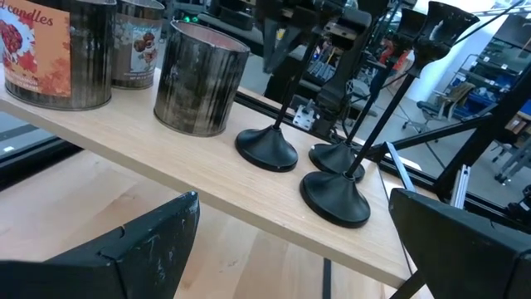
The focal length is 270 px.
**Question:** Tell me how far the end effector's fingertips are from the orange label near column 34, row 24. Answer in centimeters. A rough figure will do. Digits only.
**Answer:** 21

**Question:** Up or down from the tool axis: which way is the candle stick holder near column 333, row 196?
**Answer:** down

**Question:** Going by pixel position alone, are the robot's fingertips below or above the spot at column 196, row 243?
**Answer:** Above.

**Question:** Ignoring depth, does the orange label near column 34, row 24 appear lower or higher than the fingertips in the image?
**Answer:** Higher.

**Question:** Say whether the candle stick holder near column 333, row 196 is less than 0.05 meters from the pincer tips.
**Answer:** No.

